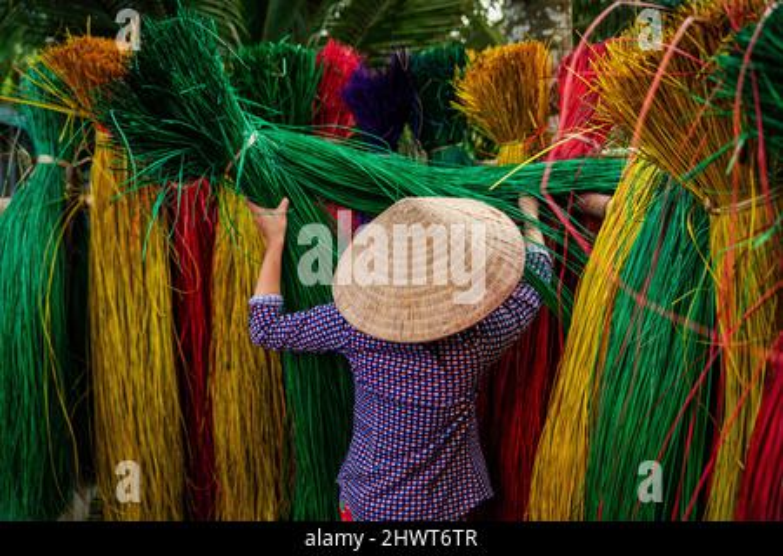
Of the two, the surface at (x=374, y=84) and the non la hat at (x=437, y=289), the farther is the surface at (x=374, y=84).
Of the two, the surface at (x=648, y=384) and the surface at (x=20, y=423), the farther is the surface at (x=20, y=423).
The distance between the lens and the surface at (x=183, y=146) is 2.36 m.
